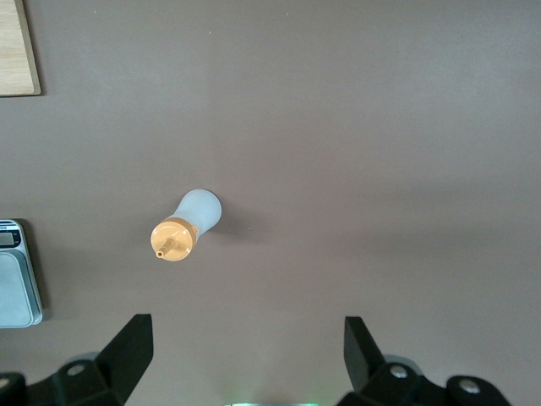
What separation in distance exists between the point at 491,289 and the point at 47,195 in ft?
2.631

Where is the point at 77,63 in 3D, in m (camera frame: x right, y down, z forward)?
(-0.305, -0.219, 0.506)

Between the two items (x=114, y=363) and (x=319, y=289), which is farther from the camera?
(x=319, y=289)

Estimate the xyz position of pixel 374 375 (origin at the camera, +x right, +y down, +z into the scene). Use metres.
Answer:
(0.033, 0.056, 0.106)

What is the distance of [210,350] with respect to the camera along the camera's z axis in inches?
24.83

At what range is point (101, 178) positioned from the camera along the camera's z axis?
1.807 feet

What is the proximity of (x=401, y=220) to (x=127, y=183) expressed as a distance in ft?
1.539

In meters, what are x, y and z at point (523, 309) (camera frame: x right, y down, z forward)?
(0.459, 0.191, 0.592)

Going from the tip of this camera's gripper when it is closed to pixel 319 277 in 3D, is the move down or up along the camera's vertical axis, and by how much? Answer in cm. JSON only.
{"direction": "down", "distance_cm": 7.2}

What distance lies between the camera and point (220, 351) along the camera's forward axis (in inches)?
24.83

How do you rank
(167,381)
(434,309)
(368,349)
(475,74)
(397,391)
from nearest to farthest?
(397,391) → (368,349) → (475,74) → (434,309) → (167,381)

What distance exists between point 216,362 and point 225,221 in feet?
0.956

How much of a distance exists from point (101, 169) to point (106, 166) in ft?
0.037

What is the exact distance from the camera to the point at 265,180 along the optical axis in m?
0.544

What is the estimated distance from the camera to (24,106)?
20.65 inches

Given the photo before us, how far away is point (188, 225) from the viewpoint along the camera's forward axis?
412 mm

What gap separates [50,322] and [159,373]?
0.759 ft

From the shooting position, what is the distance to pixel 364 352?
0.117 meters

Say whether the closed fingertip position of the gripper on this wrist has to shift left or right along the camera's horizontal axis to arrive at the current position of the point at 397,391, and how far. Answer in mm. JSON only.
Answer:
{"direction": "right", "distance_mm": 47}

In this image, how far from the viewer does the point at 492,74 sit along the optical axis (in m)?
0.495

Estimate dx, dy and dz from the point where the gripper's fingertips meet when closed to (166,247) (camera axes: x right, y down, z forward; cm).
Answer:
(-11.7, -0.8, 23.0)

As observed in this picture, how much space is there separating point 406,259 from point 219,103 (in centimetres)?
41.3

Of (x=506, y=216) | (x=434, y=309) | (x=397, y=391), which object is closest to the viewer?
(x=397, y=391)

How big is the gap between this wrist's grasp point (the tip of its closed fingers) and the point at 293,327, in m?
0.484

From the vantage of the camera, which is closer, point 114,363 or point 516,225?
point 114,363

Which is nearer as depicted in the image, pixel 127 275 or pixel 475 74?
pixel 475 74

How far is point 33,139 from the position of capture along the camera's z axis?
0.537 meters
